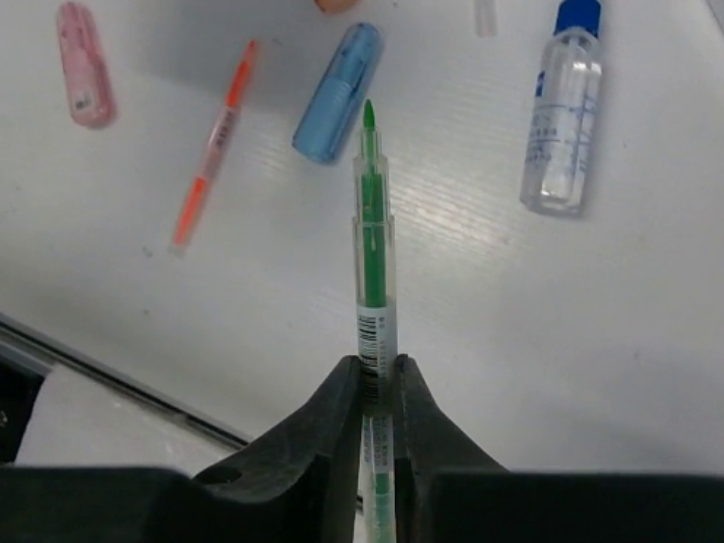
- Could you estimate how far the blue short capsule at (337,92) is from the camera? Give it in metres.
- 0.340m
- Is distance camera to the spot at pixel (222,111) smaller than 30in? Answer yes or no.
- yes
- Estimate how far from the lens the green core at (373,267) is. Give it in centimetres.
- 13.1cm
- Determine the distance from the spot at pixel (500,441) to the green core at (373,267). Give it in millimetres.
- 220mm
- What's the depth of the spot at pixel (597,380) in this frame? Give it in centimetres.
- 29.9cm
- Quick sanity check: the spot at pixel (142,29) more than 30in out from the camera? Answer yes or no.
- no
